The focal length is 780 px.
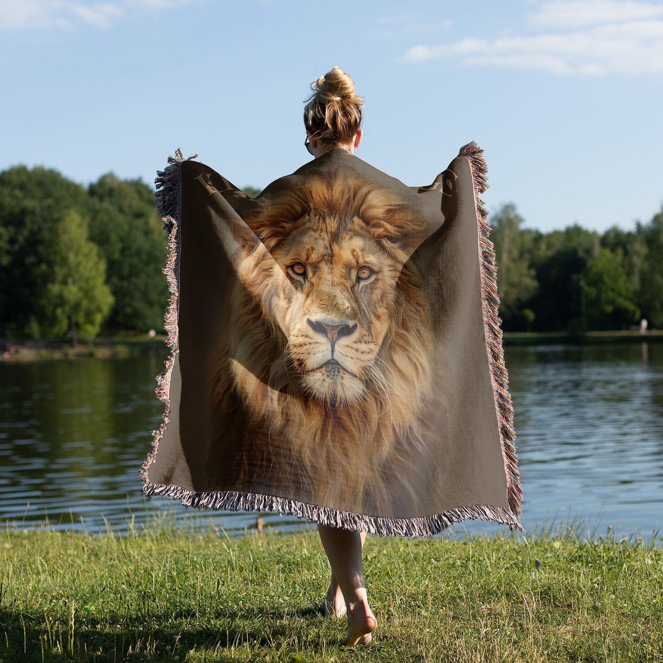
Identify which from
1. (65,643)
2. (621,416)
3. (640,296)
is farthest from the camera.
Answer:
(640,296)

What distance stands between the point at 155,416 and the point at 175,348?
18.0 m

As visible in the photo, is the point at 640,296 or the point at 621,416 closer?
the point at 621,416

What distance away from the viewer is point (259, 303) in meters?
3.26

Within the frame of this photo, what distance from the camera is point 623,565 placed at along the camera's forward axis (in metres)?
4.14

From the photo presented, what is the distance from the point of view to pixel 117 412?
71.3 ft

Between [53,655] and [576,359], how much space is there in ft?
137

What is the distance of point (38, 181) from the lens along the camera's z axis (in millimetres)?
67688

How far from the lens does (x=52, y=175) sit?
69062 millimetres

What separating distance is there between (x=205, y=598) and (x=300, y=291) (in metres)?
1.56

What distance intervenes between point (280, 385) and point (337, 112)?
1.17 m

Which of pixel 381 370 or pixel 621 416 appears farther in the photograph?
pixel 621 416

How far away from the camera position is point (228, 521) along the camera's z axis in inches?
340

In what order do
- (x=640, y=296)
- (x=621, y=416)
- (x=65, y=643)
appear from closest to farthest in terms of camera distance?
1. (x=65, y=643)
2. (x=621, y=416)
3. (x=640, y=296)

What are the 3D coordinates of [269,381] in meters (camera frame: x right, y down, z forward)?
(-0.26, 0.21, 3.21)

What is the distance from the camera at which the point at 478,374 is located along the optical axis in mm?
3422

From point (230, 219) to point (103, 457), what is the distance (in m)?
12.5

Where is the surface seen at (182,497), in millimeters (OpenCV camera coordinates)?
(-623, 694, 3254)

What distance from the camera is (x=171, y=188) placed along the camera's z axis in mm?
3572

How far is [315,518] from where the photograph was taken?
3.05 metres

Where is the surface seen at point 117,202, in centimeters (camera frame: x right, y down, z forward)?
(-2070, -1253, 7519)

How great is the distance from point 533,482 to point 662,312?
57.3m

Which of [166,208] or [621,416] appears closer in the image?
[166,208]
